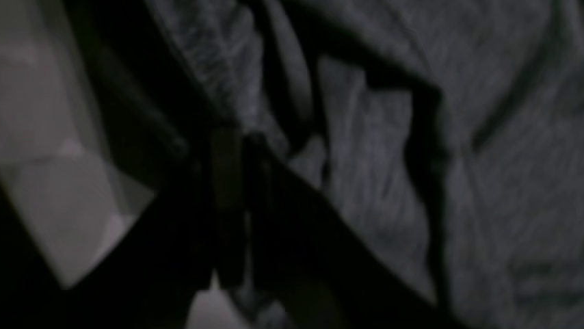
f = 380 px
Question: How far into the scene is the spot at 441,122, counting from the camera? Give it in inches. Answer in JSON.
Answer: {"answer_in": 8}

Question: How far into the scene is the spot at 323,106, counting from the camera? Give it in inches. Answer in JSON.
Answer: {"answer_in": 7}

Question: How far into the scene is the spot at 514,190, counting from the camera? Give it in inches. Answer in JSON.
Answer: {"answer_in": 9}

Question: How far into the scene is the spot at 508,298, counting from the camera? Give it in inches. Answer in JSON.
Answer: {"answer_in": 8}

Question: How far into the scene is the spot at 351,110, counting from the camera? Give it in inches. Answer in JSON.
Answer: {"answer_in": 7}

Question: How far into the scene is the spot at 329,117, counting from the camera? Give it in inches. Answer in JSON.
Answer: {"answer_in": 7}

